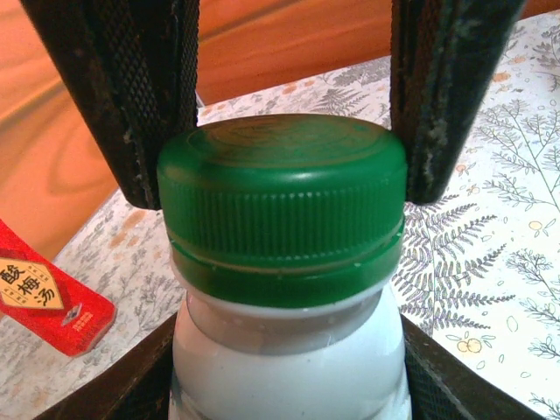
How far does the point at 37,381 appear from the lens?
34.3cm

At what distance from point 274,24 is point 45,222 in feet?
1.746

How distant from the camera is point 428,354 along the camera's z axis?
6.6cm

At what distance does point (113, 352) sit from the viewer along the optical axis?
330mm

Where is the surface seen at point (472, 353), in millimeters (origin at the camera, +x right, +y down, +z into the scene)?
(116, 87, 204)

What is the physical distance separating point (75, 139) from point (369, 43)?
1.814ft

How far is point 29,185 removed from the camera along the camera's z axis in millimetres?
548

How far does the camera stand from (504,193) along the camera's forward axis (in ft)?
0.907

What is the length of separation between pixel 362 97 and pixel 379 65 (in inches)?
3.90

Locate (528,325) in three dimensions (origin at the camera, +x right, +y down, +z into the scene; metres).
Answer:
(0.149, 0.070, 0.202)

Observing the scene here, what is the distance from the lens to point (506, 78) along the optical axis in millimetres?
386

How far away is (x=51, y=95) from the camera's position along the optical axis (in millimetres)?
581

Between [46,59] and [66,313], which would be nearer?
[66,313]

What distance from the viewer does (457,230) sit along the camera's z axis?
0.270 m

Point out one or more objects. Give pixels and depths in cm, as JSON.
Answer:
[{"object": "white bottle", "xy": [289, 359], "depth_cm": 5.0}, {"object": "green cap", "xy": [284, 197], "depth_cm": 3.9}]

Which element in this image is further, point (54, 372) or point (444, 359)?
point (54, 372)

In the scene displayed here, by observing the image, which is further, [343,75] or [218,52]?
[218,52]

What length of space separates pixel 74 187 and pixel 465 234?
62.4cm
